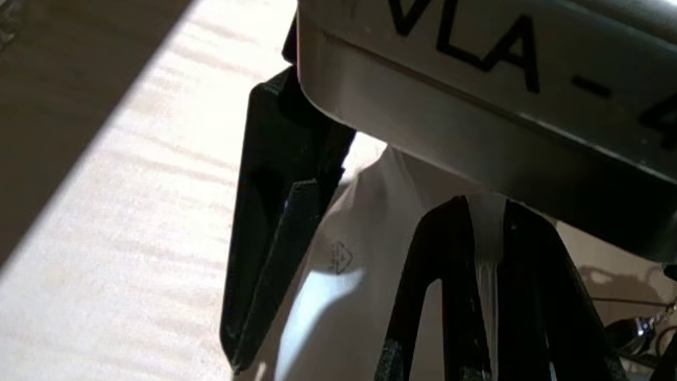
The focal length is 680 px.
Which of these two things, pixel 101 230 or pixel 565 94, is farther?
pixel 101 230

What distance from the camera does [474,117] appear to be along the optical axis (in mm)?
80

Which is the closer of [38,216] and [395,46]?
[395,46]

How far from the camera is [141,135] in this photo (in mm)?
302

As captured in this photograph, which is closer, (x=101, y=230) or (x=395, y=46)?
(x=395, y=46)

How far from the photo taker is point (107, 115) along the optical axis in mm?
306

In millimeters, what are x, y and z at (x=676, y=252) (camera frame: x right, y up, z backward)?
(42, -8, -79)

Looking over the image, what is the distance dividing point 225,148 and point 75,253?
74 mm

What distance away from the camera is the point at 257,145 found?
0.161m

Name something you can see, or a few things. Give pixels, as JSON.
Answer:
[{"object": "bag", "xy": [341, 352]}]

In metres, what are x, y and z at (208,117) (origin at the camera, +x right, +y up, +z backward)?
(-0.056, 0.031, -0.312)

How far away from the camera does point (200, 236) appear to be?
28.1 centimetres

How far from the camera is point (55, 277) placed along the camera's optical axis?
265 mm

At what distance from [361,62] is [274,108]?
0.247 feet

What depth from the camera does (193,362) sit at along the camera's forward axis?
254 millimetres

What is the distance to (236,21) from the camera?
0.343m

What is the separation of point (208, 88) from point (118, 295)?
0.105 m

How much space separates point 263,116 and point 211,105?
0.163 meters
